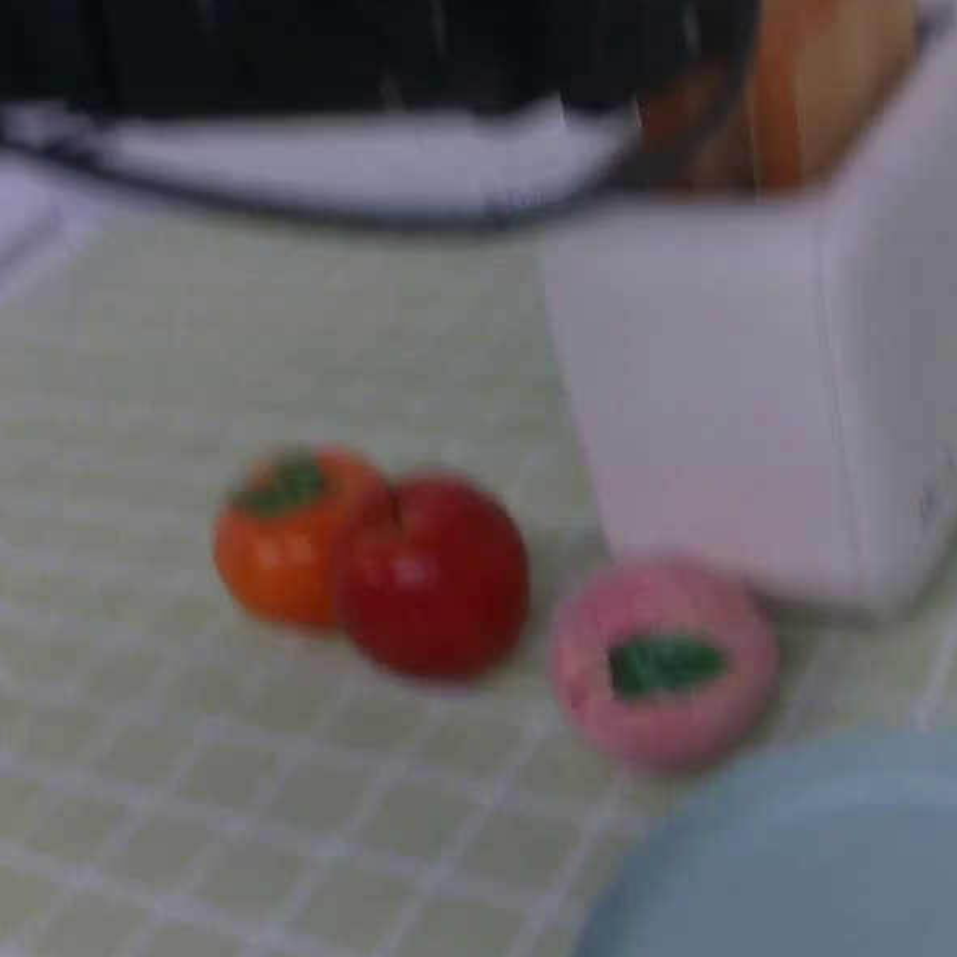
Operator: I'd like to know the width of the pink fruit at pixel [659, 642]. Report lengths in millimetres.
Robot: 77 millimetres
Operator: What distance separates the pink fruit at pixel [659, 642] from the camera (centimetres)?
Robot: 48.9 centimetres
